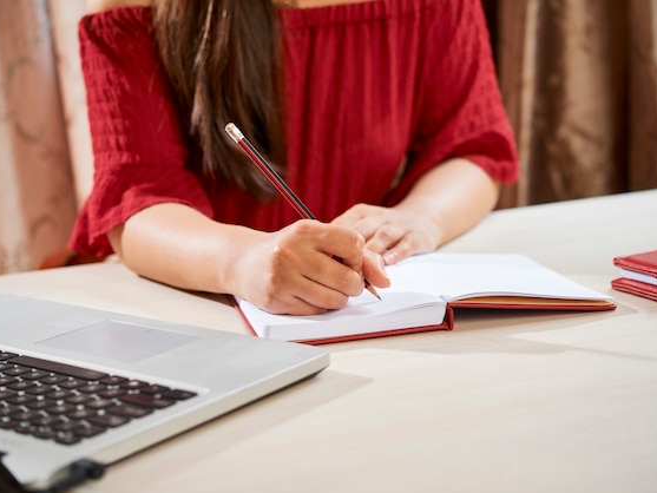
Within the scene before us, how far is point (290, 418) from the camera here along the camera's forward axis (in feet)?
1.83

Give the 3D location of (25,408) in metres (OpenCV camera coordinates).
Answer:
(-0.19, 0.10, 0.52)

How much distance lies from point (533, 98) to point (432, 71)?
2.10ft

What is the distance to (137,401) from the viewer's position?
52 cm

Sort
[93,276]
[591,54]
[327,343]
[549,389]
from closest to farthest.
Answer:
[549,389] < [327,343] < [93,276] < [591,54]

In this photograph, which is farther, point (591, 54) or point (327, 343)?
point (591, 54)

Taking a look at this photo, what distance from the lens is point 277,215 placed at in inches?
50.4

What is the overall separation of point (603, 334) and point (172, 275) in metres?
0.46

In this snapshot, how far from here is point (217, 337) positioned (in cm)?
66

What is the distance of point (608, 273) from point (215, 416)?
53 centimetres

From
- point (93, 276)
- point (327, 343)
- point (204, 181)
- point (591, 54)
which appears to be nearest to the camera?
point (327, 343)

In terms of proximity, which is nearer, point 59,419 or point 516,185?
point 59,419

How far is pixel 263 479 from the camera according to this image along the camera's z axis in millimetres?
478

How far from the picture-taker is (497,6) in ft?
6.26

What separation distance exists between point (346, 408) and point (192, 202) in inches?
22.8

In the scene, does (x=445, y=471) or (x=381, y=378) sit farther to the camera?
(x=381, y=378)

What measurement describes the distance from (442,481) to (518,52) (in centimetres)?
155

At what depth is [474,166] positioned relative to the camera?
49.3 inches

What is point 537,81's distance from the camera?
1886 millimetres

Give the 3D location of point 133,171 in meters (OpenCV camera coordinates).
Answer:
(-0.25, -0.10, 1.05)

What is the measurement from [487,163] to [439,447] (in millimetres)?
821

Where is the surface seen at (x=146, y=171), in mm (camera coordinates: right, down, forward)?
(-236, -97, 1056)

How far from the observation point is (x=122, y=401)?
52cm
